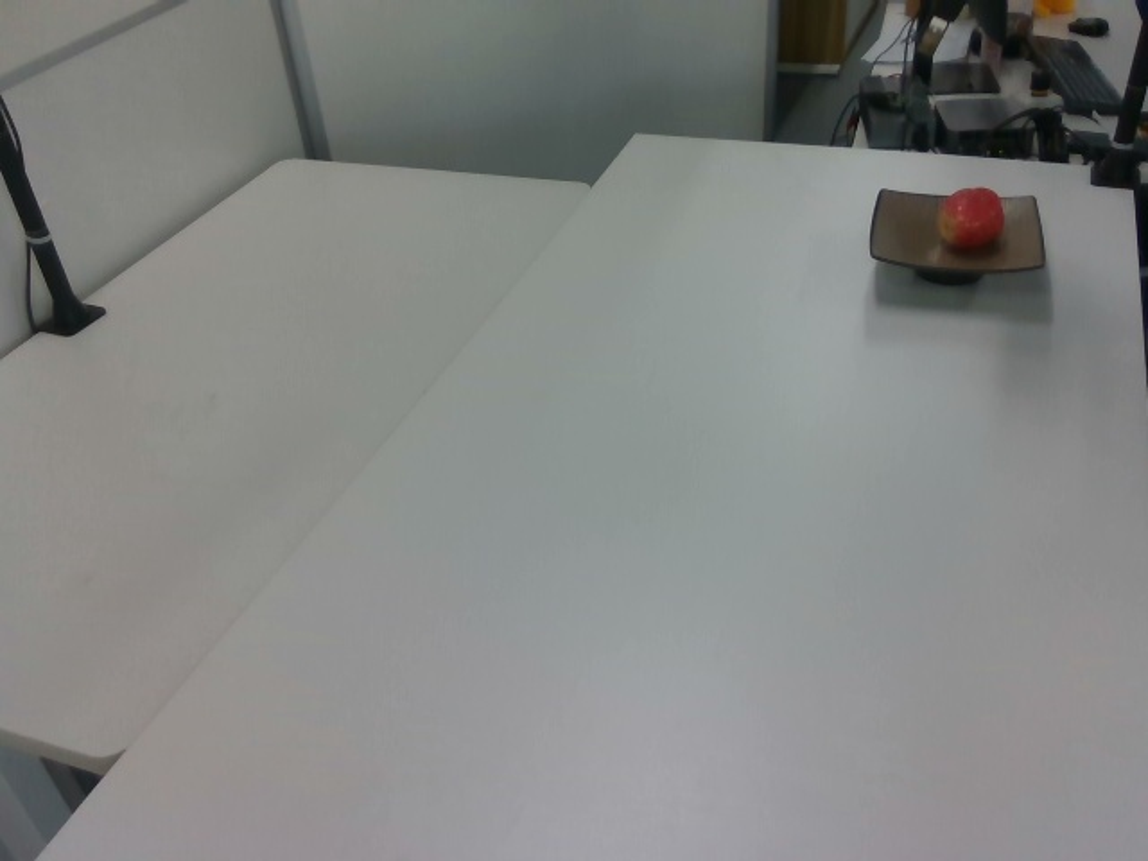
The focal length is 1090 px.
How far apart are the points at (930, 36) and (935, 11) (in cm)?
2.5
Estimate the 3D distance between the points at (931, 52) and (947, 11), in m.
0.05
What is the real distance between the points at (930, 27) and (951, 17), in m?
0.03
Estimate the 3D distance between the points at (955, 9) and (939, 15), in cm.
1.9
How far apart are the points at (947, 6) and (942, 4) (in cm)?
0.6
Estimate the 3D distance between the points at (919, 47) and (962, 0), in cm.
6.5
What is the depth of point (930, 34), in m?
1.14
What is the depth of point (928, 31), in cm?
114.8
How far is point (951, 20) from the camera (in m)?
1.13
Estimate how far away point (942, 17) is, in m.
1.13
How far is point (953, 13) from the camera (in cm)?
111.2
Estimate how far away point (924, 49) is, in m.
1.15
